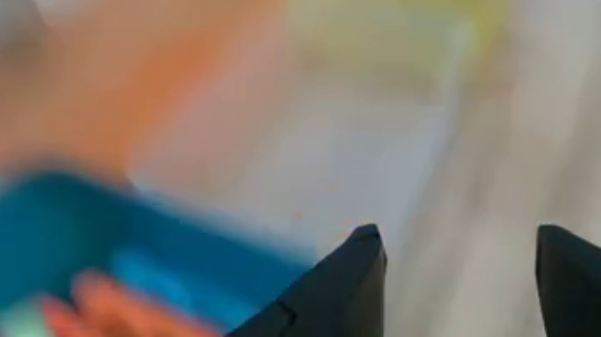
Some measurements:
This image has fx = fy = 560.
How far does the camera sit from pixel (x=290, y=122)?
39.1 centimetres.
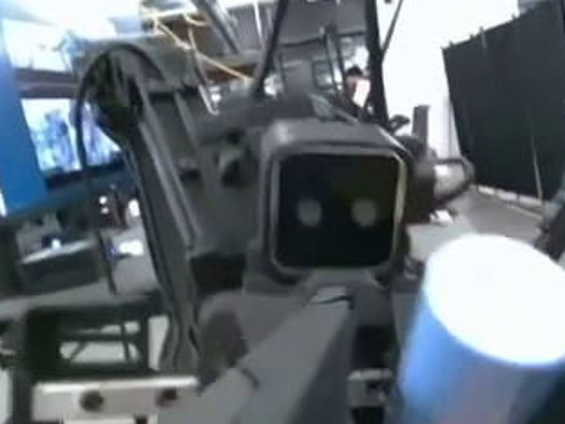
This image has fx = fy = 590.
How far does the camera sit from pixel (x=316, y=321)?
9.0 centimetres.
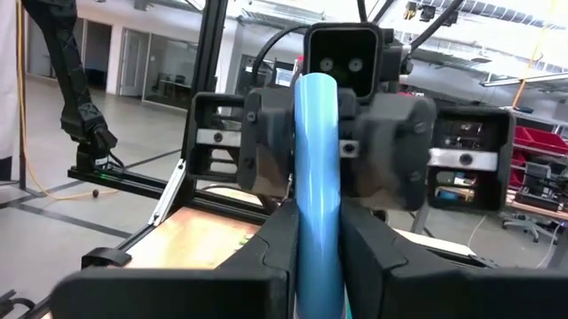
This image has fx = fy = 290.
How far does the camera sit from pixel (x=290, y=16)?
467.6 centimetres.
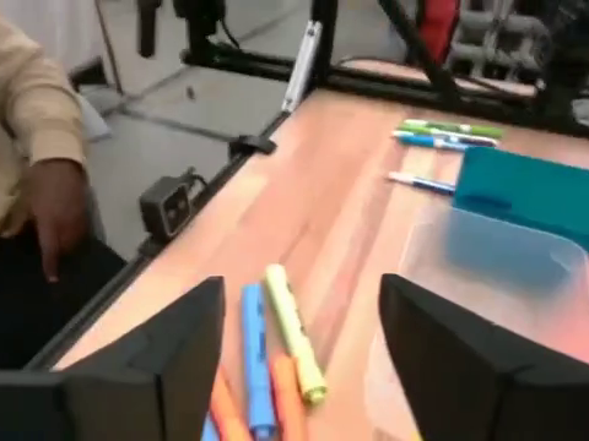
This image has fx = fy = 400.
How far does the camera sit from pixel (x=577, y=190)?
41.5 centimetres.
